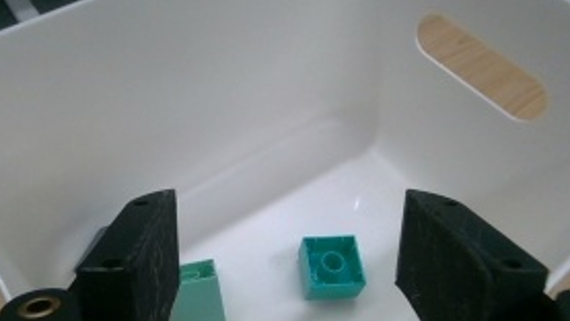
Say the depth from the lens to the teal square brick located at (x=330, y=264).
25.9 cm

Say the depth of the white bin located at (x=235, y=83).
26.4 cm

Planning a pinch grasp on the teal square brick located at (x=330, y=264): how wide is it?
3.3 cm

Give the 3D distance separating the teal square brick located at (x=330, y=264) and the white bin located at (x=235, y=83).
12.0 cm

